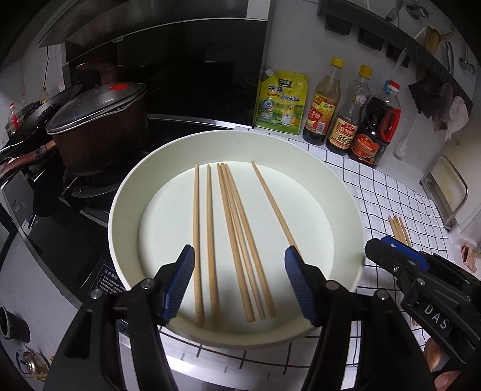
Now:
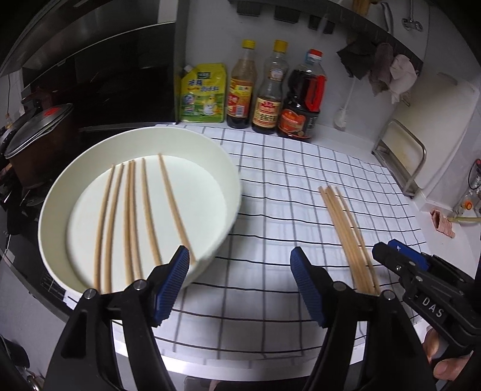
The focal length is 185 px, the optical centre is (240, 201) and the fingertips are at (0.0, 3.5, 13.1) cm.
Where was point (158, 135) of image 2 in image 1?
[254, 142]
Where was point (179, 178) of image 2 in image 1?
[281, 194]
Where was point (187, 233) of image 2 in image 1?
[301, 255]
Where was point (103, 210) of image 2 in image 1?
[196, 214]
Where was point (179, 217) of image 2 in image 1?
[292, 237]
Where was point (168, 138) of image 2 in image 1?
[265, 147]
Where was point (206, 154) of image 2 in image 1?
[311, 174]
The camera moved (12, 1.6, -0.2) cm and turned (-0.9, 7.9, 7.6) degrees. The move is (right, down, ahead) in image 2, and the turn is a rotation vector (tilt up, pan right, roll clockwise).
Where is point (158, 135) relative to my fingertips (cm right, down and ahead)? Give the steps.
In image 1: (254, 142)
Lens distortion: too large to triangulate
Depth ≈ 29.4 cm
Right of the camera ≈ -14.7 cm
Down from the camera ≈ -11.9 cm
From the fingertips = (right, down, depth) - fingertips = (-14.7, -11.9, 29.4) - (0.0, 3.5, 13.1) = (-14.7, -15.4, 16.3) cm
Would the fingertips close on that exact spot? no
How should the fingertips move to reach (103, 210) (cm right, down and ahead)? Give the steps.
In image 1: (196, 214)
Lens distortion: too large to triangulate
Depth ≈ 21.8 cm
Right of the camera ≈ -20.3 cm
Down from the camera ≈ 1.3 cm
From the fingertips = (right, down, depth) - fingertips = (-20.3, 1.3, 21.8) - (0.0, 3.5, 13.1) = (-20.3, -2.2, 8.7) cm
Would the fingertips close on that exact spot? no
